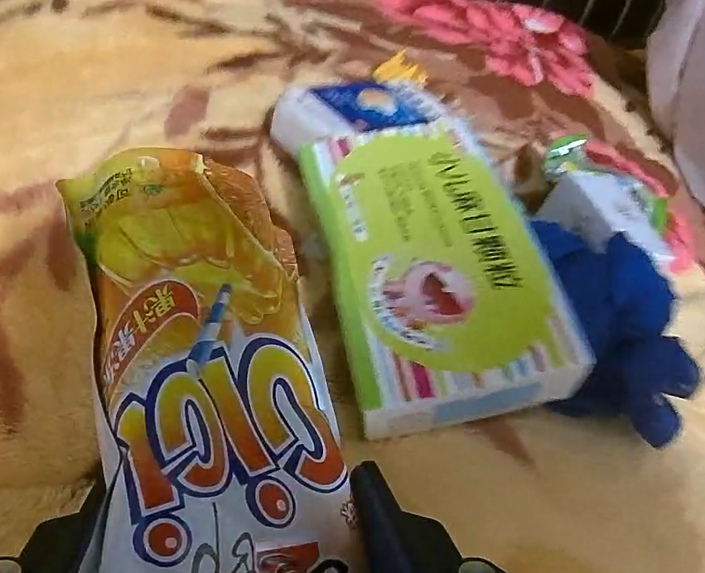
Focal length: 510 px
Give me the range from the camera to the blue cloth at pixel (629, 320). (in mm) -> 188 millimeters.
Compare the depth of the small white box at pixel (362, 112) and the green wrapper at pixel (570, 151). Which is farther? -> The green wrapper.
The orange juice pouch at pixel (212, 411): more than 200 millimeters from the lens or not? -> No.
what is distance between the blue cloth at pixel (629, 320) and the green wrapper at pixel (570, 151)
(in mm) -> 205 millimeters.
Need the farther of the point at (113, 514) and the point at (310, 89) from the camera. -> The point at (310, 89).
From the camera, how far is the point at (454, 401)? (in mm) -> 164 millimeters.
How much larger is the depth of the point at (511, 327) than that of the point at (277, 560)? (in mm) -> 97 millimeters.
